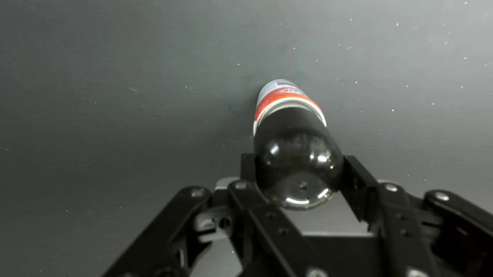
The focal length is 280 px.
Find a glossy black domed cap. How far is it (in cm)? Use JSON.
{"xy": [298, 157], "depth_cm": 14.7}
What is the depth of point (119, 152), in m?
0.367
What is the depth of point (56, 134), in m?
0.362
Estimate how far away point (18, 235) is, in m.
0.415
